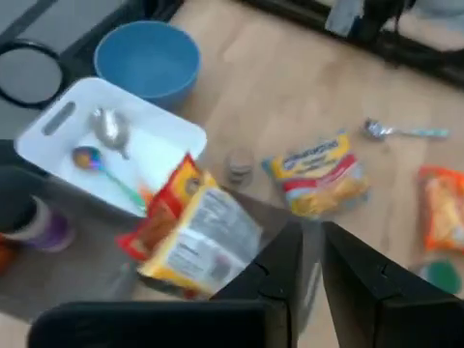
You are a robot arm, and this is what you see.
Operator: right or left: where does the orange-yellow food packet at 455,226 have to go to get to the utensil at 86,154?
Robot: left
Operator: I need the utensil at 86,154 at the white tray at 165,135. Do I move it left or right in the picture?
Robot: right
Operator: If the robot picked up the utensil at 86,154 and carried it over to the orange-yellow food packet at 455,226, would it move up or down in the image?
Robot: down
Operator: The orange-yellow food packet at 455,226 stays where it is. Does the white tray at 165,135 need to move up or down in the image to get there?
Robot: down
